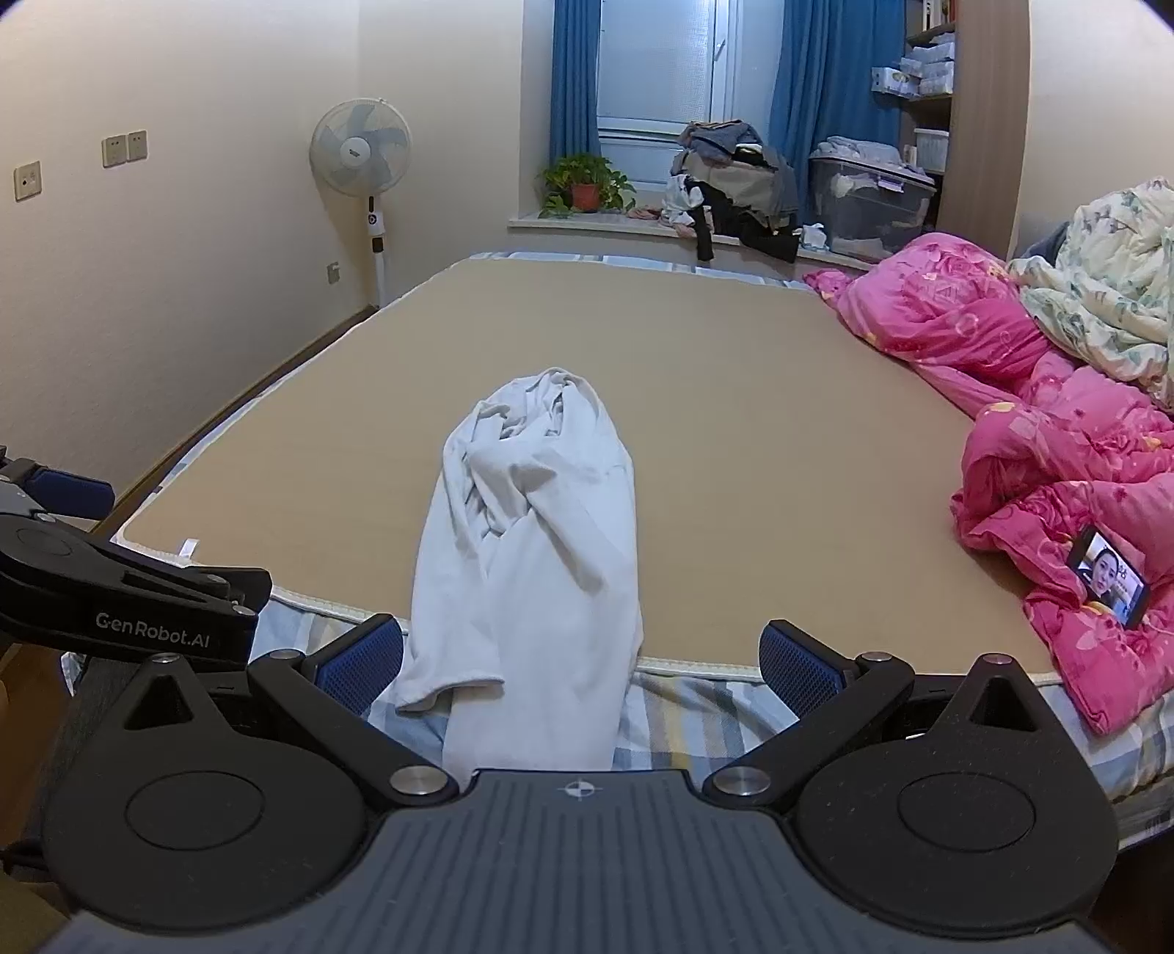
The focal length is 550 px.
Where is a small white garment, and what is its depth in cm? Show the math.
Position in the image: (523, 594)
Opposite edges: (417, 559), (638, 602)
Size in the image = sqrt((638 - 417)**2 + (602 - 559)**2) = 225 px
True size ~ 21.8 cm
Depth = focal length * true size / size in the image = 550 * 21.8 / 225 = 53.3 cm
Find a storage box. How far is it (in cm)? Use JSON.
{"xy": [870, 210], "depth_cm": 199.8}
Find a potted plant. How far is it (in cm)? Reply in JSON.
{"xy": [580, 183], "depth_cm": 251.8}
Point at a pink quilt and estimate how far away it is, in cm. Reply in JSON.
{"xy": [1041, 442], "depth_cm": 52.6}
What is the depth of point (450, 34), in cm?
193.1
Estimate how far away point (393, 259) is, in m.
2.533
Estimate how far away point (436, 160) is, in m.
2.270
